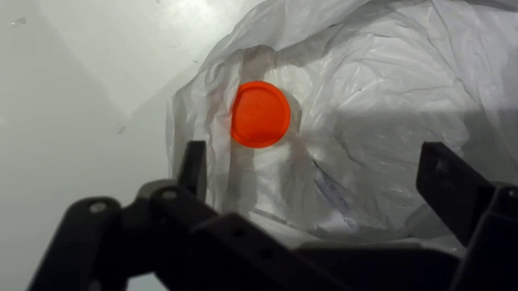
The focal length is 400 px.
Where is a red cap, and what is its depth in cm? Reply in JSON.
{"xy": [260, 108], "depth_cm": 30.2}
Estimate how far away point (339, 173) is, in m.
0.348
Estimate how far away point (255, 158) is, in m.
0.355
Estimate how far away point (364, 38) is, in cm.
33.6
